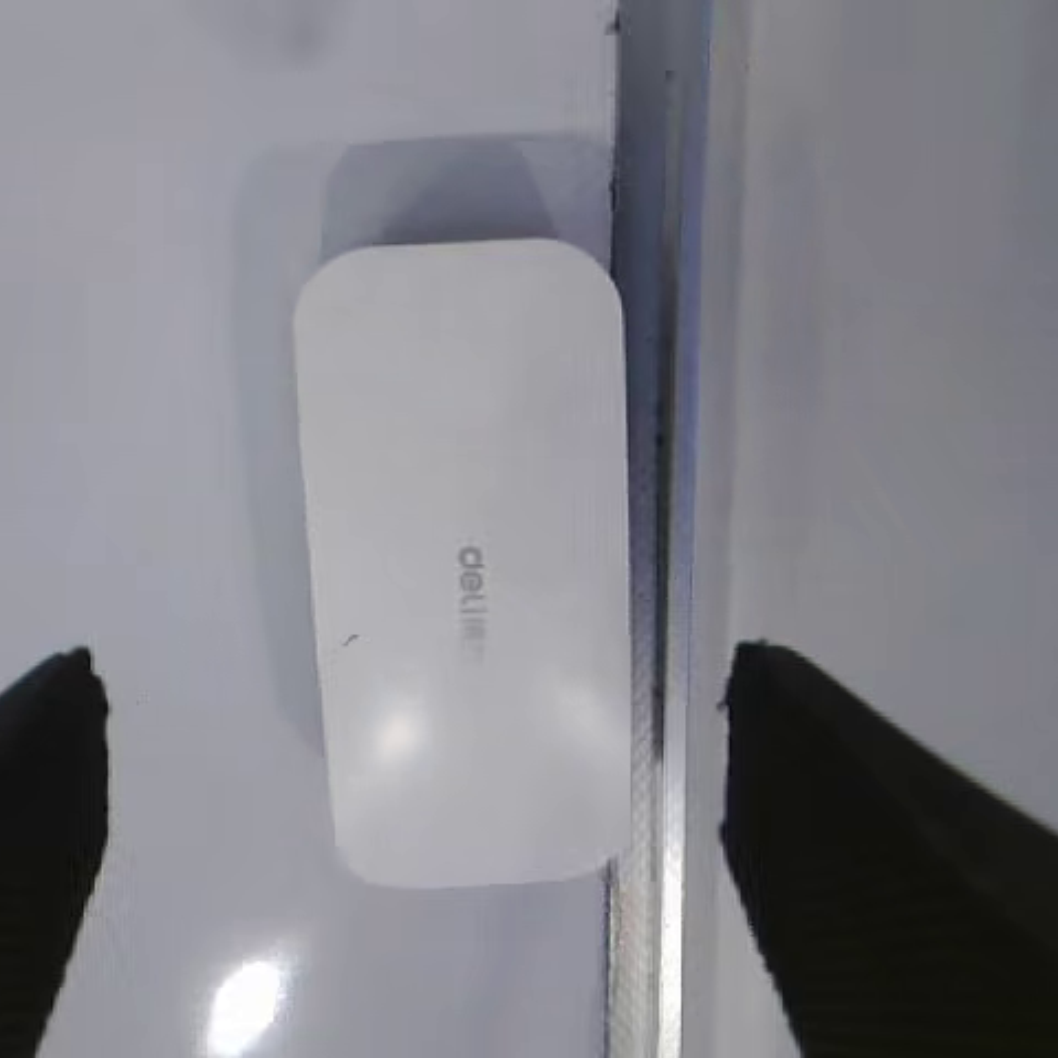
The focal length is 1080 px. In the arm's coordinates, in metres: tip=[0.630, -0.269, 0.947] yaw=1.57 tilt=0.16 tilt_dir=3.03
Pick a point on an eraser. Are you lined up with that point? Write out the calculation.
Eraser: at (463, 563)
Where the gripper would land: (395, 486)
Error right in the image ≈ 0.014 m
Error up in the image ≈ -0.017 m
Image right, in the arm's axes = (cos(yaw), sin(yaw)) = (cos(1.57), sin(1.57)) = (0.001, 1.000)
Image up, in the arm's axes = (-sin(yaw), cos(yaw)) = (-1.000, 0.001)
Move = error right × image right + error up × image up = 0.014 × (0.001, 1.000) + (-0.017) × (-1.000, 0.001) = (0.017, 0.014) m
Goal = tip + move = (0.630, -0.269) + (0.017, 0.014) = (0.647, -0.255) m
Length of the move = √(0.017² + 0.014²) = 0.022 m
Lined up (within 0.02 m)? 0.022 ≥ 0.02, so no
